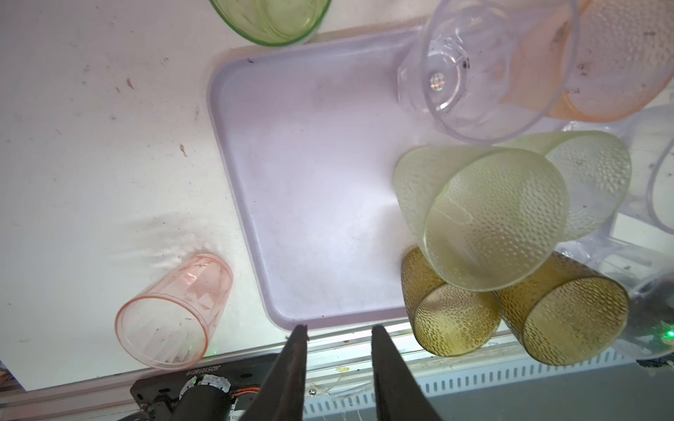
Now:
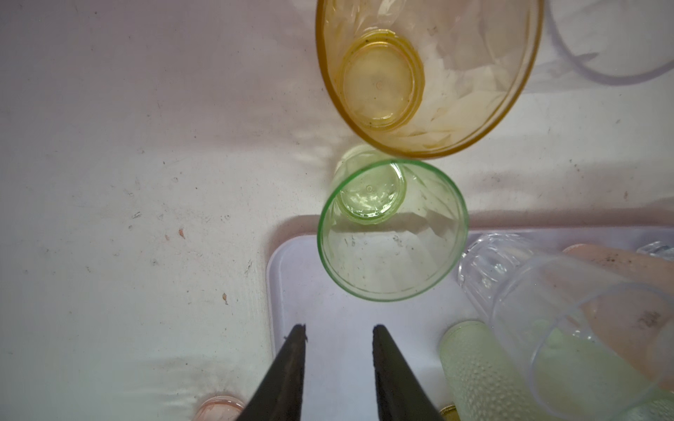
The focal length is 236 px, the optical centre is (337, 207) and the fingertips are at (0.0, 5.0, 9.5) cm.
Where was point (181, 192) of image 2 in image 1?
[120, 38]
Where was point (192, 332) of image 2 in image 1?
[161, 189]
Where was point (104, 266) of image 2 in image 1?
[71, 128]
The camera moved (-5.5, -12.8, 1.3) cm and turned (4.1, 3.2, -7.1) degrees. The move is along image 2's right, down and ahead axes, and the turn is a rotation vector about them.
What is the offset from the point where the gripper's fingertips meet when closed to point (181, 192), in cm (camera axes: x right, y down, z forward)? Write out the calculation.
Match in image 1: (120, 38)
Lens distortion: small
Corrected for the turn = (120, 38) rotated by (-4.1, -3.2, 7.1) degrees = (129, 29)
Parallax in y = 29 - 192 = -163 px
Pixels from centre = 29 - 207 = -178 px
Depth = (focal length * move down - pixels from centre * move ahead) / parallax = (236 * (-12.8) - (-178) * 1.3) / (-163) = (-3020.8 - (-231.4)) / (-163) = -2789.4 / (-163) = 17.1 cm
Right of the camera = (x - centre x) * depth / focal length = (181 - 337) * 17.1 / 236 = -11.3 cm
Down from the camera = (y - centre y) * depth / focal length = (192 - 207) * 17.1 / 236 = -1.1 cm
From the fingertips = (right, down, depth) - fingertips = (-11.3, -1.1, 17.1) - (0.0, 5.0, 9.5) = (-11.3, -6.1, 7.6) cm
Between the fingers? no
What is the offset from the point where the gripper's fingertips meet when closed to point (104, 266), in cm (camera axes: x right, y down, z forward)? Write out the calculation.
Match in image 1: (71, 128)
Lens distortion: small
Corrected for the turn = (71, 128) rotated by (-4.1, -3.2, 7.1) degrees = (59, 108)
Parallax in y = 108 - 266 = -158 px
Pixels from centre = 108 - 207 = -99 px
Depth = (focal length * move down - pixels from centre * move ahead) / parallax = (236 * (-12.8) - (-99) * 1.3) / (-158) = (-3020.8 - (-128.7)) / (-158) = -2892.1 / (-158) = 18.3 cm
Right of the camera ~ -18.2 cm
Down from the camera ~ 4.3 cm
From the fingertips = (right, down, depth) - fingertips = (-18.2, 4.3, 18.3) - (0.0, 5.0, 9.5) = (-18.2, -0.7, 8.8) cm
Between the fingers? no
